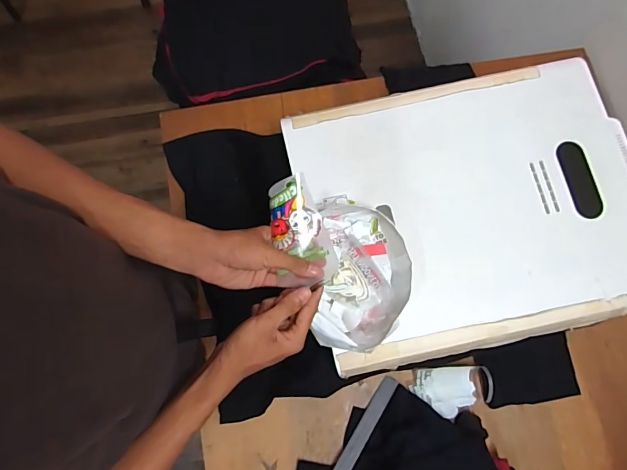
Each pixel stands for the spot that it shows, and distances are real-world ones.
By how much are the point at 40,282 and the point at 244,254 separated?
216mm

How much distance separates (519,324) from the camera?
1.964 feet

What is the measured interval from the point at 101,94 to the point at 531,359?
176.9 cm

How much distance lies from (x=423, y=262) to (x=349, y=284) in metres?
0.126

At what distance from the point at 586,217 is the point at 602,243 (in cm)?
4.3

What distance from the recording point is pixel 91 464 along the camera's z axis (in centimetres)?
32.4

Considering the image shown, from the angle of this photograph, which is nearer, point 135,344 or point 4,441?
point 4,441

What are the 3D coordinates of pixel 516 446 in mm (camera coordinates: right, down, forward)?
(342, 357, 711)

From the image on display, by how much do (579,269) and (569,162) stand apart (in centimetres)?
16.5

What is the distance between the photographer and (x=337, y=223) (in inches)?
23.77

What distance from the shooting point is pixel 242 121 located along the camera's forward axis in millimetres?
819

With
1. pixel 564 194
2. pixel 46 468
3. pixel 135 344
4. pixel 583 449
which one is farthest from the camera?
pixel 583 449

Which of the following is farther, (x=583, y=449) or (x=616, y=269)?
(x=583, y=449)

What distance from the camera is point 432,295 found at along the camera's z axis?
612 millimetres

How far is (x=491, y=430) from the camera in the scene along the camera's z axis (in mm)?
714

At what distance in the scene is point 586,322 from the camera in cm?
61.5

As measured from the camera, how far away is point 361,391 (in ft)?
2.358

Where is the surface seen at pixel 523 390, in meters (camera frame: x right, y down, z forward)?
(0.368, 0.273, 0.741)

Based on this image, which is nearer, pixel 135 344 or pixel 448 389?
pixel 135 344

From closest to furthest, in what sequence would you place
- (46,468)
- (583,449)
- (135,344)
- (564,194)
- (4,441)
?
1. (4,441)
2. (46,468)
3. (135,344)
4. (564,194)
5. (583,449)

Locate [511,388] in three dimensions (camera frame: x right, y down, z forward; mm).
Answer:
(346, 269, 738)

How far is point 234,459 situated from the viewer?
0.698 meters

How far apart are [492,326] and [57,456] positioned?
536mm
